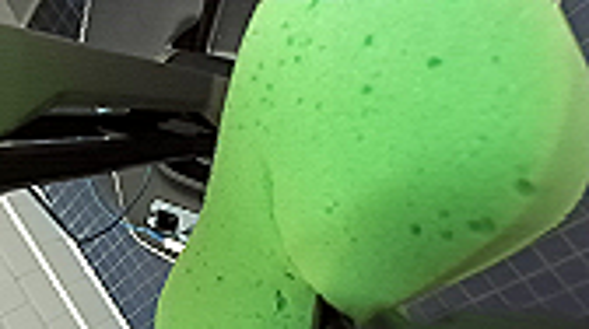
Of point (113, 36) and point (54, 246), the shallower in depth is point (113, 36).
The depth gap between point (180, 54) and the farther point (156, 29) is 8.0 centimeters.
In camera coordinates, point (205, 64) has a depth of 36.8 centimeters.
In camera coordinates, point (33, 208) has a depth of 95.5 centimeters.
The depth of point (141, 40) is 47.5 centimeters.
